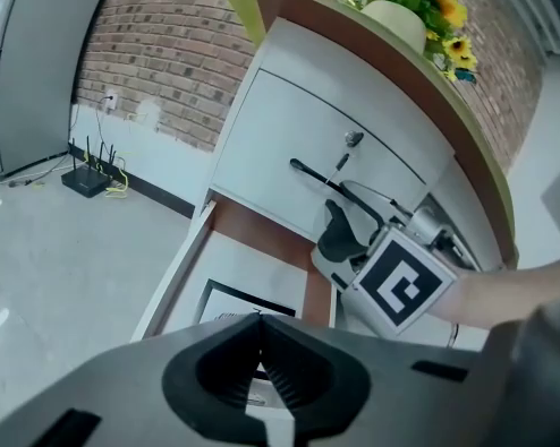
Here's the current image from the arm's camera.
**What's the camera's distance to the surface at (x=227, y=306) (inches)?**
11.7 in

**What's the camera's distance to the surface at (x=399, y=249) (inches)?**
4.1 in

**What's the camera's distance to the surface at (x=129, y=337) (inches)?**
12.2 in

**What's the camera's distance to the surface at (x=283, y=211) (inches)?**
10.6 in

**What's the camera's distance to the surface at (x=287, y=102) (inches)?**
7.7 in

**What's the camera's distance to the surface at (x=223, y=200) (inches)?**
11.8 in

